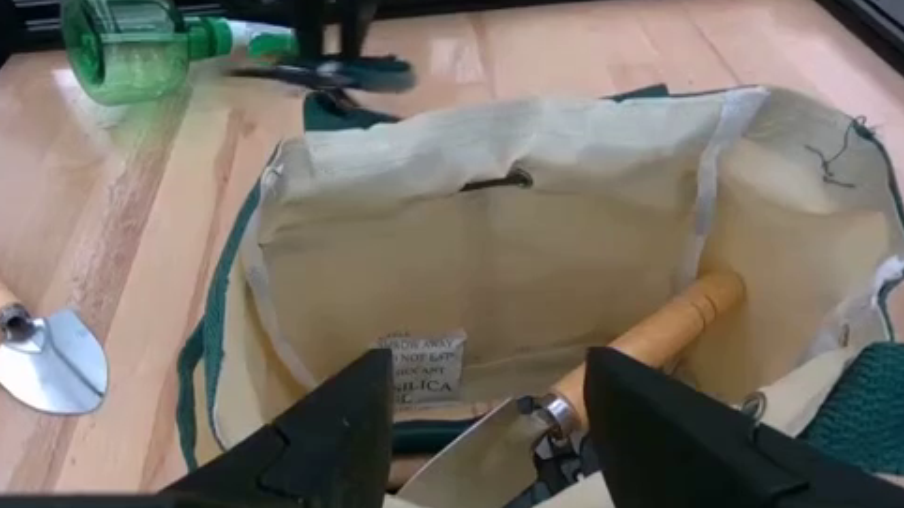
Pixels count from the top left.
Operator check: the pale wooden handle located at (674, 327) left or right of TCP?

right

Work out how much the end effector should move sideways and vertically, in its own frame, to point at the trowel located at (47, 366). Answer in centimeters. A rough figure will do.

left 21 centimeters and down 10 centimeters

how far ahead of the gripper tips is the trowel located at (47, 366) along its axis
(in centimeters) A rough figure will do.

about 17 centimeters

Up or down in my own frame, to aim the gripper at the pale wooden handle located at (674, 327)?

down

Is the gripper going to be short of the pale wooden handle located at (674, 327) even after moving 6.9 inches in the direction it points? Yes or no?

no

